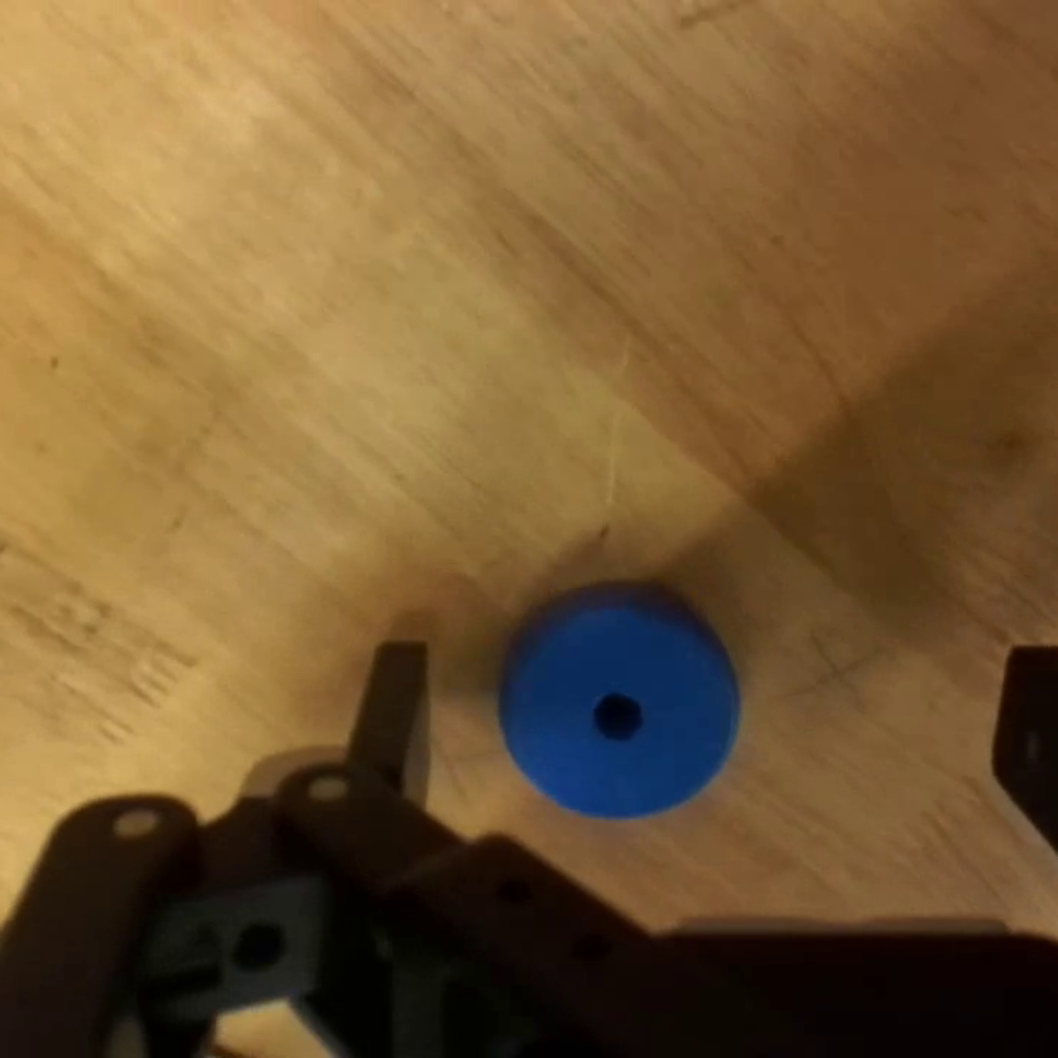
<question>How broad is the blue disc? Tell me briefly.</question>
<answer>For the blue disc, the width is 3.6 cm.</answer>
<question>Give the depth of the blue disc relative to the camera. Tell me briefly.</question>
<answer>The z-distance from the camera to the blue disc is 16.7 cm.</answer>
